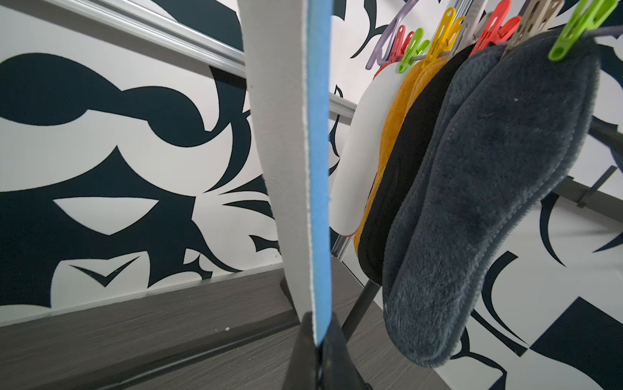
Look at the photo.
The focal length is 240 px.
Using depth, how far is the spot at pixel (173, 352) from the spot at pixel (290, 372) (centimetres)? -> 41.2
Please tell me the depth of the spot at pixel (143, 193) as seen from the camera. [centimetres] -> 38.1
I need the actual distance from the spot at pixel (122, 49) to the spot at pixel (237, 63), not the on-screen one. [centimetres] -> 13.5
